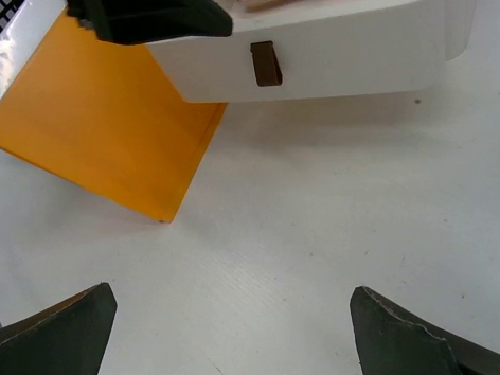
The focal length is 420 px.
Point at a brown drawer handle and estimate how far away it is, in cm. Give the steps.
Position in the image: (266, 66)
Opposite edges: (263, 42), (270, 85)
Span in pixels = √((270 - 263)² + (85 - 42)²) = 44 px
Actual span ≈ 3.5 cm
Depth = focal length · actual span / span in pixels = 420 · 3.5 / 44 = 33.4 cm
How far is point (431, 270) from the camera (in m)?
0.322
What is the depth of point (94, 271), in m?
0.469
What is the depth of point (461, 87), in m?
0.406
